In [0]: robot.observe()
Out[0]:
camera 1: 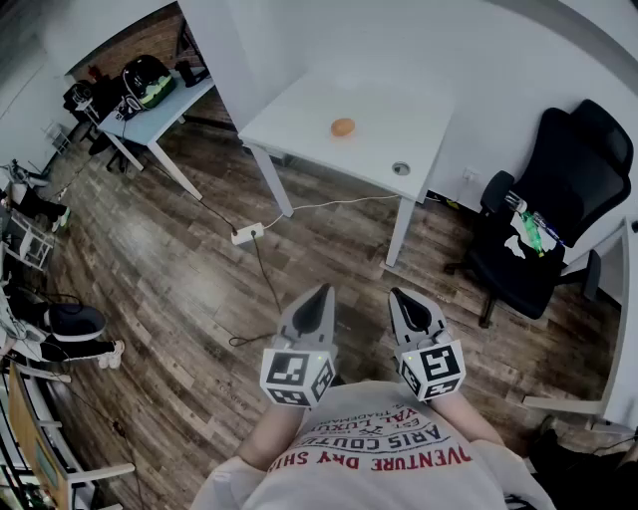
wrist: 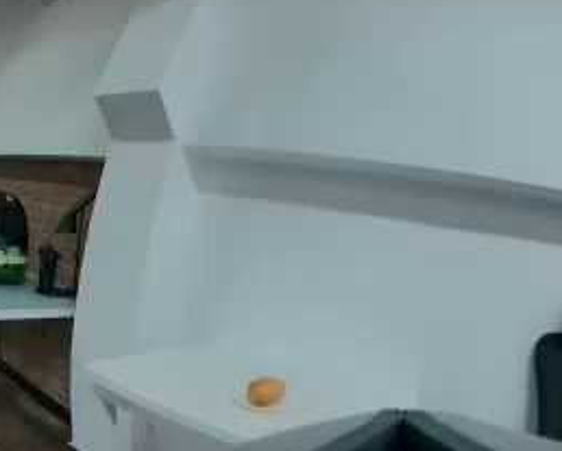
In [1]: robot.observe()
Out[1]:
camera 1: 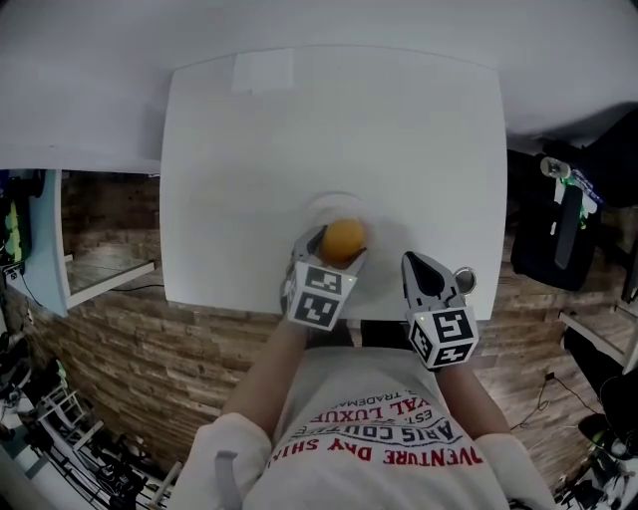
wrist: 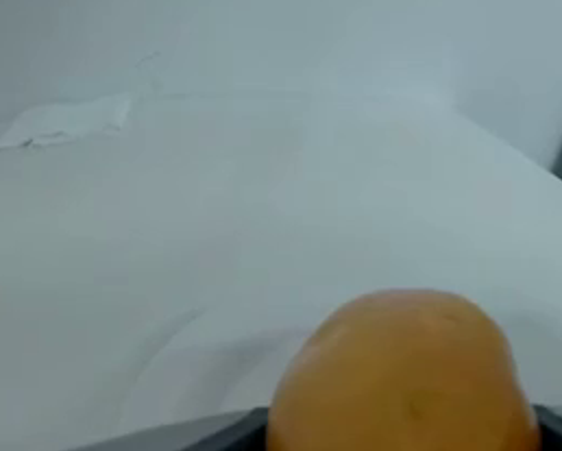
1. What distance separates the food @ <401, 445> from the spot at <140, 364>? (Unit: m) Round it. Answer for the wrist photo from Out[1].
~0.13 m
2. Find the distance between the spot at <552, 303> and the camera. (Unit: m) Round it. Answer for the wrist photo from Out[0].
~0.85 m
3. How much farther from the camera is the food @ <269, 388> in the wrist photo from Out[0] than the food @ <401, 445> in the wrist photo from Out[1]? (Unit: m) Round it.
0.69 m
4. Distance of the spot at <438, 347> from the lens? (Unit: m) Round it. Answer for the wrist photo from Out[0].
~0.99 m
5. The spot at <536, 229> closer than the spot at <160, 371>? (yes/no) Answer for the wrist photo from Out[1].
no
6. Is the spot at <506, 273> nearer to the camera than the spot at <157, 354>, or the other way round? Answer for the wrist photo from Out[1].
the spot at <157, 354>
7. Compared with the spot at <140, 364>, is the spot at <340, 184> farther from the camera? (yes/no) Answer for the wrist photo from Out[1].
yes
